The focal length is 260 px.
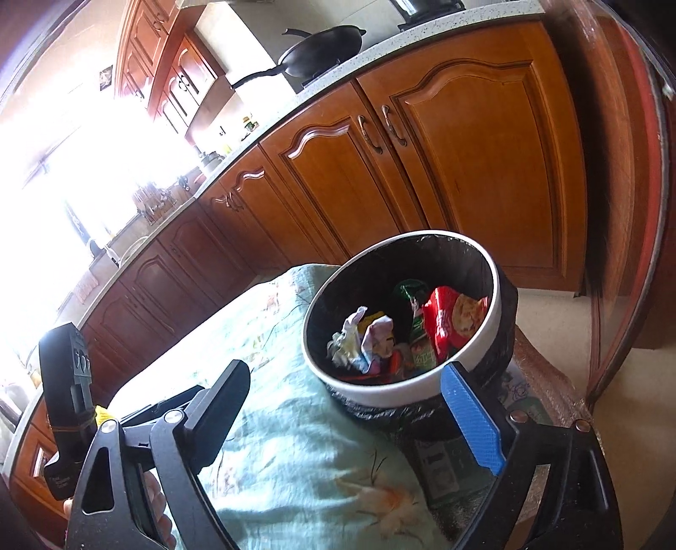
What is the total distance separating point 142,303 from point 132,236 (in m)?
0.616

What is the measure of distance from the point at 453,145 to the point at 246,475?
0.663m

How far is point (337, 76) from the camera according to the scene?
446 mm

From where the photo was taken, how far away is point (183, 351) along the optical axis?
18.39 inches

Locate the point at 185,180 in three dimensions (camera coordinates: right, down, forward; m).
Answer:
(-1.182, -0.826, 1.567)

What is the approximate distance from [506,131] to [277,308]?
55.3 cm

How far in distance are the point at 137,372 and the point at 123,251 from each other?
0.868 metres

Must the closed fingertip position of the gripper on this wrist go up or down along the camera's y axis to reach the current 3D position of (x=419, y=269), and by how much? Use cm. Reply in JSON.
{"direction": "up", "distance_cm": 6.3}

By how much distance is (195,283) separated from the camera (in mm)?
1438

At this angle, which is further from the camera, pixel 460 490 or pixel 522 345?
pixel 522 345

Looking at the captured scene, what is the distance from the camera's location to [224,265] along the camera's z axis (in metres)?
1.553

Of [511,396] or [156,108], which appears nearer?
[511,396]

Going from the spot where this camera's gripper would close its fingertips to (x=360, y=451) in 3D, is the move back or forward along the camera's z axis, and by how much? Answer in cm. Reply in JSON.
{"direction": "forward", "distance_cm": 5.4}

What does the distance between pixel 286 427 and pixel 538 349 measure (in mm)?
661

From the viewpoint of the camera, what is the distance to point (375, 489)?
15.6 cm

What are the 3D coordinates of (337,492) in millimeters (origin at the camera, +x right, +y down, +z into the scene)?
(-4, 148, 150)

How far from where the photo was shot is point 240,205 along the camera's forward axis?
115.0 cm

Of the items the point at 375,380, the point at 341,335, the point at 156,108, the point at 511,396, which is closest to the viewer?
the point at 375,380

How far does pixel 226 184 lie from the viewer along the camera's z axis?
107.1cm

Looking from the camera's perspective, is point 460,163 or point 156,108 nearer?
point 460,163

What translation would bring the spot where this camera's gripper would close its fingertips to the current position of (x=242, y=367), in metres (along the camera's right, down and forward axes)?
(-0.045, -0.003, -0.025)

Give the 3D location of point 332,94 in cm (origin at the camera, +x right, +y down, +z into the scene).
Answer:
(-2.6, -48.1, 50.9)

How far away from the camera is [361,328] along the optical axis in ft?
0.872

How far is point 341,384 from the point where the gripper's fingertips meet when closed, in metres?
0.073

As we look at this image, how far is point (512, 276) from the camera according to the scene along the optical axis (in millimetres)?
648

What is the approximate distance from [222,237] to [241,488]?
1590mm

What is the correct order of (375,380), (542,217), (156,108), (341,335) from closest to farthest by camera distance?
(375,380) < (341,335) < (542,217) < (156,108)
